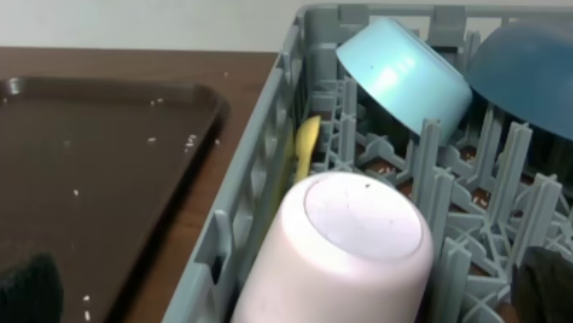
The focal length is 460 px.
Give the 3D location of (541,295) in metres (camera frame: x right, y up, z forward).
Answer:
(0.044, -0.023, 0.083)

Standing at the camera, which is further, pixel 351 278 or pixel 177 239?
pixel 177 239

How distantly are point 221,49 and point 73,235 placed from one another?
35.8 cm

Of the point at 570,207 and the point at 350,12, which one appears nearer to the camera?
the point at 570,207

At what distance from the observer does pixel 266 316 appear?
0.177 meters

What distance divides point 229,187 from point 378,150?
20.6cm

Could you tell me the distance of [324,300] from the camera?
160 mm

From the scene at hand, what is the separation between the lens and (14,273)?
8.5 cm

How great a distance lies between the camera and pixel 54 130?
1.531 ft

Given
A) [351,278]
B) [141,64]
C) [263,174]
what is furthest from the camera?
[141,64]

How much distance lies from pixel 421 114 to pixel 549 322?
26.1 cm

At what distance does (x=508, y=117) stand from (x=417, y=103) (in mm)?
70

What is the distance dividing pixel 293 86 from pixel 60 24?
0.437 metres

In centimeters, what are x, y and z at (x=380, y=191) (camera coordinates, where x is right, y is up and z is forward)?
(3.7, -1.1, 18.3)

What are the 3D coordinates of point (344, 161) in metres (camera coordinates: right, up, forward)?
(0.048, 0.001, 0.385)

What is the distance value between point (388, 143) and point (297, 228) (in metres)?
0.260

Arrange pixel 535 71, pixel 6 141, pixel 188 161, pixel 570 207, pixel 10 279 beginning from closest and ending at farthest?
pixel 10 279 → pixel 535 71 → pixel 570 207 → pixel 188 161 → pixel 6 141

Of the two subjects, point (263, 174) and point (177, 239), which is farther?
point (177, 239)

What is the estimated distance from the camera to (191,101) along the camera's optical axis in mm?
509

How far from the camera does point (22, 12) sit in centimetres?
63.3

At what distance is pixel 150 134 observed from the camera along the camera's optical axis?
0.456m

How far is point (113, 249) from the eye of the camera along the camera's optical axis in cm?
33.3

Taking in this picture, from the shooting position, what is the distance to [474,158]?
15.66 inches
